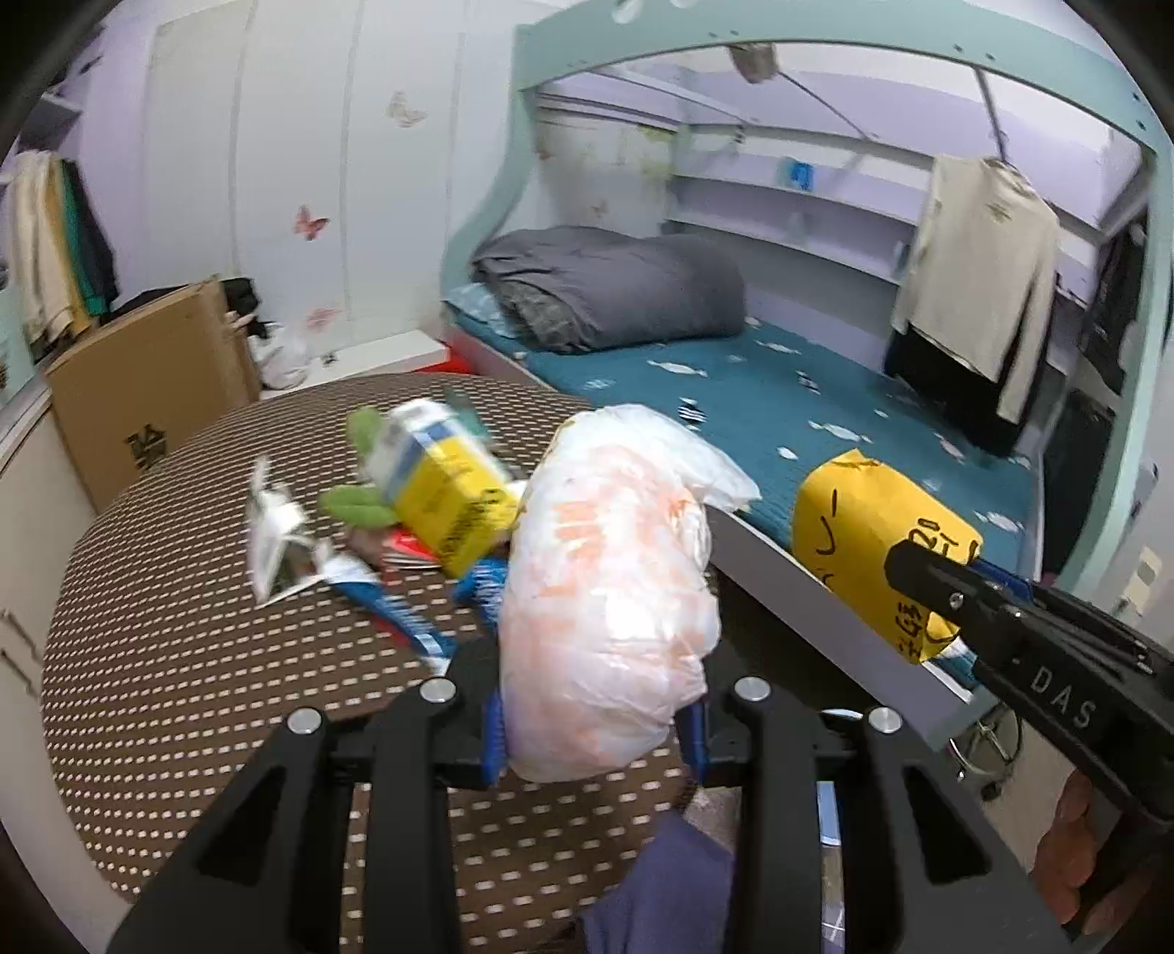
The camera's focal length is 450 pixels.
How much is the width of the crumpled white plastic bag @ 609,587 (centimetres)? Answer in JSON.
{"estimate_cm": 4.4}
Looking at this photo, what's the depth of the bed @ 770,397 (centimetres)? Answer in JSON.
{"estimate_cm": 116.3}
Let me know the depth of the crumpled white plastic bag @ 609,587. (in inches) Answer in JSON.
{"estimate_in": 3.0}
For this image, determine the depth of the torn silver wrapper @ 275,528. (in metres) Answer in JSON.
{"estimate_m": 0.217}
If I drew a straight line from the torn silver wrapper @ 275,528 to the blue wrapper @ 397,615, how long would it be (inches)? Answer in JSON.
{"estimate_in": 3.7}
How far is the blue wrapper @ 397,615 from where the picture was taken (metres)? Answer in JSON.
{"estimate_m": 0.214}
